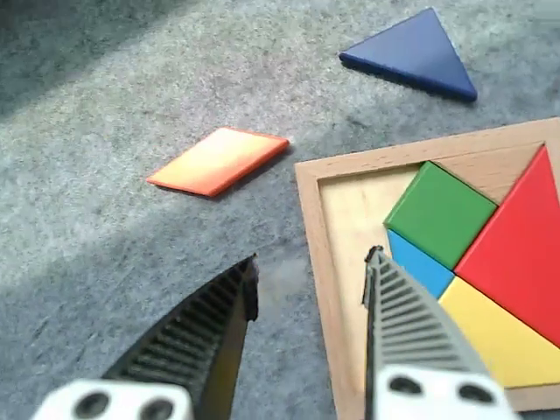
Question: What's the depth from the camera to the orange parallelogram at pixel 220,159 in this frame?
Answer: 19.3 centimetres

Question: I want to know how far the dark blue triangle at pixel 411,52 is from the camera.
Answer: 18.3 centimetres

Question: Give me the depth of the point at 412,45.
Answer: 18.3 centimetres

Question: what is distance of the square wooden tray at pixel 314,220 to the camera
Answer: 18.5 centimetres

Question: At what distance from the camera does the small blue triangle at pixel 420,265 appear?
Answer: 17.6 centimetres

